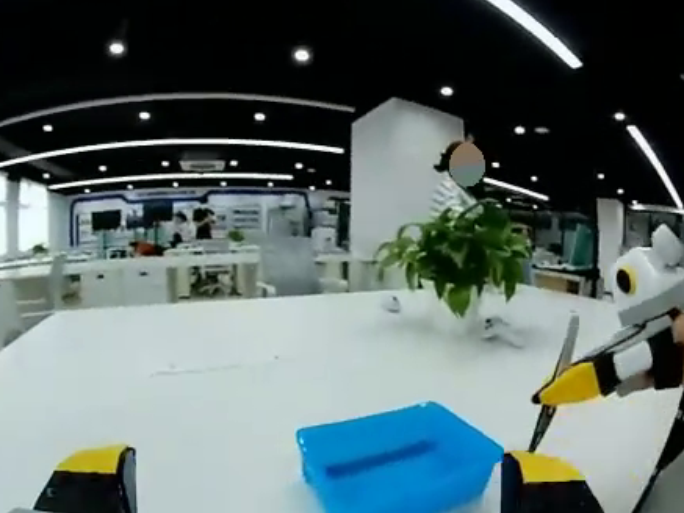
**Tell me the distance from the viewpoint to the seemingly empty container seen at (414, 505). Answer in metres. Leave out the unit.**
0.199

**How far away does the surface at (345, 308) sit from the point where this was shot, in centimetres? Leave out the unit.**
102.6

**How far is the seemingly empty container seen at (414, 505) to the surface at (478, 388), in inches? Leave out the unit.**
12.9

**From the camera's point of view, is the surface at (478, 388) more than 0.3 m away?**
Yes

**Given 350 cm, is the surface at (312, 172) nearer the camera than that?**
No

